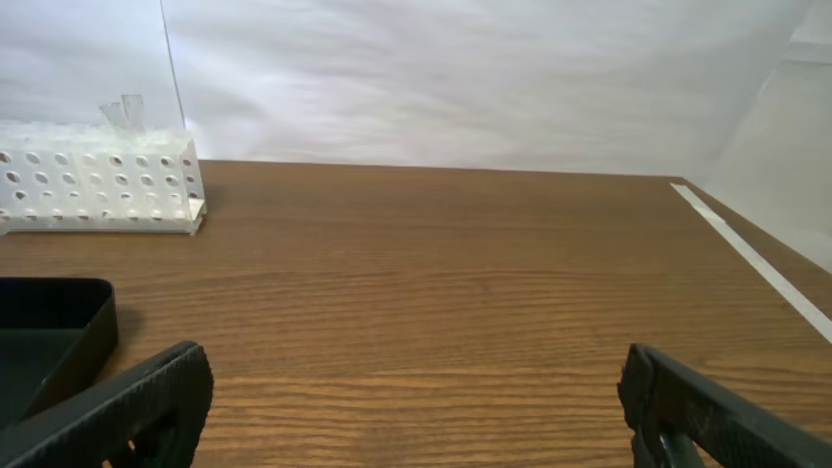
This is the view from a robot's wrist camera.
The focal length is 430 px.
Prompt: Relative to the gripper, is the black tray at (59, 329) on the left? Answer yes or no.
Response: Yes

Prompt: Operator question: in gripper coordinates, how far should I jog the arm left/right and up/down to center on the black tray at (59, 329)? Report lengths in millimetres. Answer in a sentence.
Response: Move 266mm to the left and 134mm down.

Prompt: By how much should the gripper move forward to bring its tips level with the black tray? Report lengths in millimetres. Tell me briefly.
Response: 165mm or so.

